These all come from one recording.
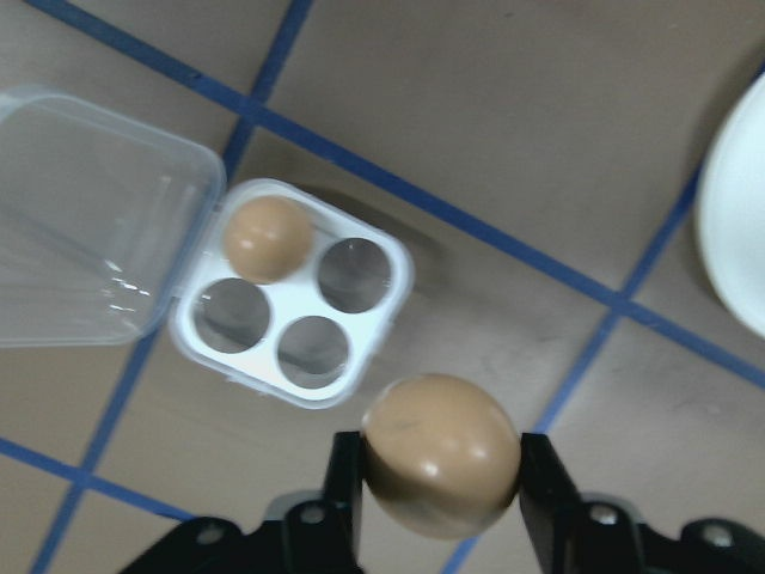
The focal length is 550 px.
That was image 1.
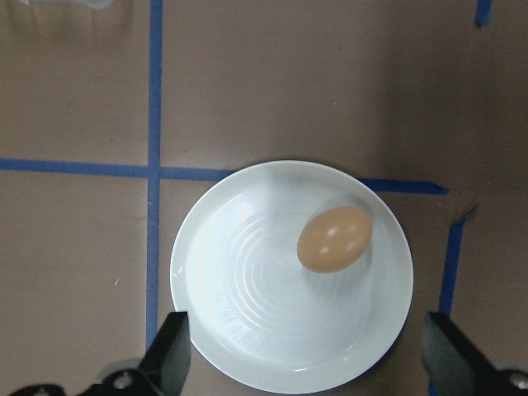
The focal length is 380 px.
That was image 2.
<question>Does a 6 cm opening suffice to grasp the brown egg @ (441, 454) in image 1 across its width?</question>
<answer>yes</answer>
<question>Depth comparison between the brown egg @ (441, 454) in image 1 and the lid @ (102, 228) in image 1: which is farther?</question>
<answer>lid</answer>
